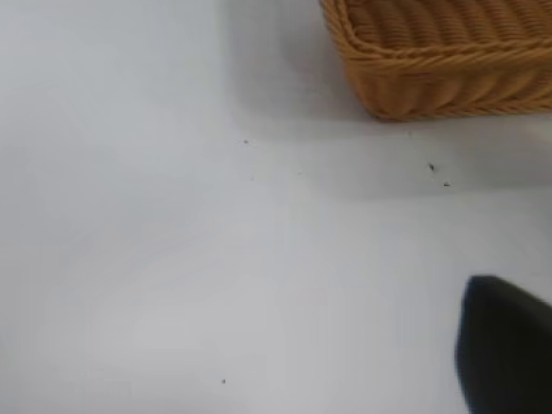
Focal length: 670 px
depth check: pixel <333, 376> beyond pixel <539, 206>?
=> No
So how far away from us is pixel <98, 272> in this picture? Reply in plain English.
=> The distance from the camera to pixel <98, 272> is 37.7 cm.
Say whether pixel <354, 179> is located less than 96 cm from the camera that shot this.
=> Yes
